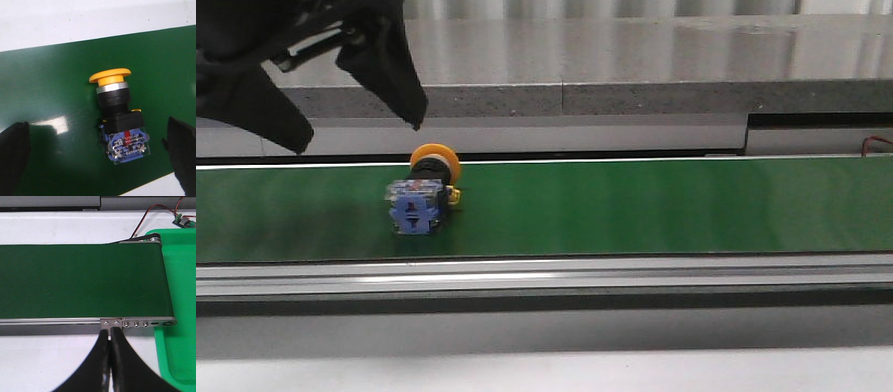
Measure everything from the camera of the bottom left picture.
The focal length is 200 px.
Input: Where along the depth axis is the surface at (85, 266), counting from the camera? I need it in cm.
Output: Approx. 35.0cm.
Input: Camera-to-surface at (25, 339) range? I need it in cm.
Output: Approx. 36.3cm.
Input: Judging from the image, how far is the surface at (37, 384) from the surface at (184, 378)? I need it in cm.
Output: Approx. 22.8cm.
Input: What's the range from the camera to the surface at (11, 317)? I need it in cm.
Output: Approx. 30.8cm.
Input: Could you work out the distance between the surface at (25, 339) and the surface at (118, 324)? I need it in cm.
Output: Approx. 17.2cm.
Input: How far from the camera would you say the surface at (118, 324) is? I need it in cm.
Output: Approx. 30.3cm.
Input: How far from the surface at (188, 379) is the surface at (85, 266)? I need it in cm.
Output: Approx. 24.6cm.
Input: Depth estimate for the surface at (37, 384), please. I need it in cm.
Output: Approx. 32.5cm.
